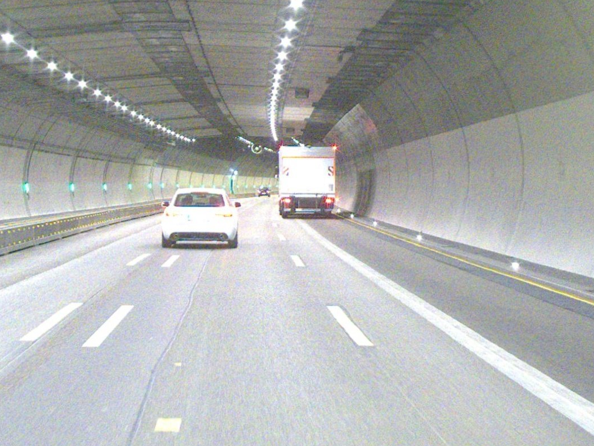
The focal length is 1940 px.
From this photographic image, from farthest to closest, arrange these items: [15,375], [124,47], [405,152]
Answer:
1. [405,152]
2. [124,47]
3. [15,375]

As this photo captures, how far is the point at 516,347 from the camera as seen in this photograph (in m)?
18.4

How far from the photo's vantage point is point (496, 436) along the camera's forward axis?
11838 millimetres

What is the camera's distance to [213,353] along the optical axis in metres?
17.4

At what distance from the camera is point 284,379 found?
49.7 ft

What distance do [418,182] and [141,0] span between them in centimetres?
3337

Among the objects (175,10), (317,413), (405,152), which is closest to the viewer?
(317,413)

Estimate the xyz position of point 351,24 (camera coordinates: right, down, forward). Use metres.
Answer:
(1.24, -4.50, 44.46)

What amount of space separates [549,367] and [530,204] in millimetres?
24994

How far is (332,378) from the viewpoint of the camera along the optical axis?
15.5 meters

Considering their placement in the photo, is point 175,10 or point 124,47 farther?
point 124,47

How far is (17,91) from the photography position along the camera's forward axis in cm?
6881

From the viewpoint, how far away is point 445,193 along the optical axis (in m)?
60.4

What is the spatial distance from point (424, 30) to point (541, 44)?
366 inches

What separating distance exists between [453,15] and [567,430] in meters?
28.3

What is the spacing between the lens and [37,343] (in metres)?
18.6

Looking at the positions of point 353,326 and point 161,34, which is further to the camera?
point 161,34

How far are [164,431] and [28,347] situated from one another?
6.15m

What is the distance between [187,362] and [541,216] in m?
23.6

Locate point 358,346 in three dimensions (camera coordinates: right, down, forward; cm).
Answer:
(57, 115, 1822)

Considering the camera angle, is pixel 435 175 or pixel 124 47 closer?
pixel 124 47

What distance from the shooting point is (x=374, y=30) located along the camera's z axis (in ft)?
151

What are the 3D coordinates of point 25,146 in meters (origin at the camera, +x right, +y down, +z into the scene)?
(-11.08, -3.11, 79.16)
